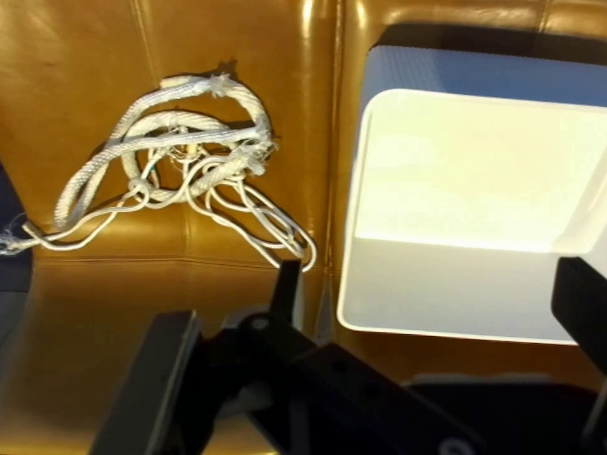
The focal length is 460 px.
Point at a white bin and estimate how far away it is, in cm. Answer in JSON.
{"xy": [534, 160], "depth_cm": 58.3}
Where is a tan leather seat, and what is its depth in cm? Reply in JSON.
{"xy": [57, 60], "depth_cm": 51.9}
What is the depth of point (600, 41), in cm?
51.2
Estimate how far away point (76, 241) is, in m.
0.66
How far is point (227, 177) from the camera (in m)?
0.59
